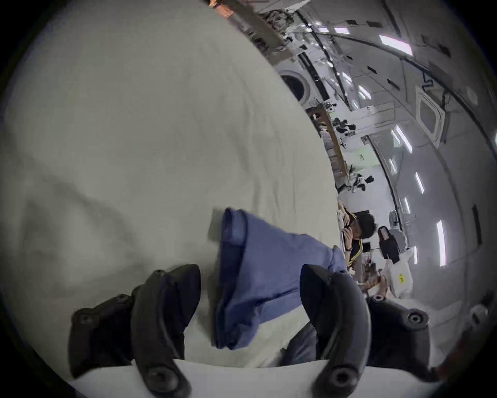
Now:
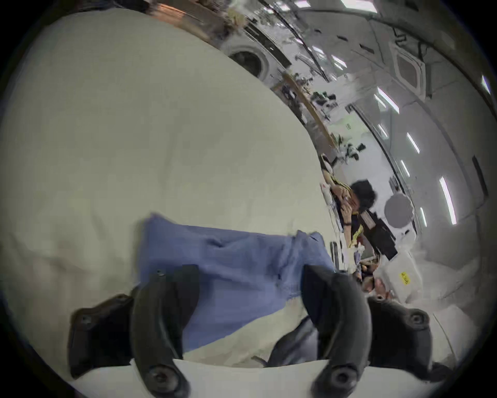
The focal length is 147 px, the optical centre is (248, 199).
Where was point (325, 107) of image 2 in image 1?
[344, 135]
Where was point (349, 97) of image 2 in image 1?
[367, 129]
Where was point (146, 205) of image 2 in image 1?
[290, 220]
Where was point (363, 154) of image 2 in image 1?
[370, 186]
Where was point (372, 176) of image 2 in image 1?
[373, 208]
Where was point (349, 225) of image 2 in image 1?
[348, 251]
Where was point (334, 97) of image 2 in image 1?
[354, 127]
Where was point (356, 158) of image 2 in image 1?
[363, 188]
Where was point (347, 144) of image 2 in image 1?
[357, 174]
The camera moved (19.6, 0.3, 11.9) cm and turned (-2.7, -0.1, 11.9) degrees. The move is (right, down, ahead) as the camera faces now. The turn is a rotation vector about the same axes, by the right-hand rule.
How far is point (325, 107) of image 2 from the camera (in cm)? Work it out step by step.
Match in image 1: (344, 135)
Lens distortion: too large to triangulate
Estimated depth ≈ 338.9 cm
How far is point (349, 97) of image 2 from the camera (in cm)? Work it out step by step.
Match in image 1: (367, 129)
Lens distortion: too large to triangulate
Estimated depth ≈ 450.4 cm
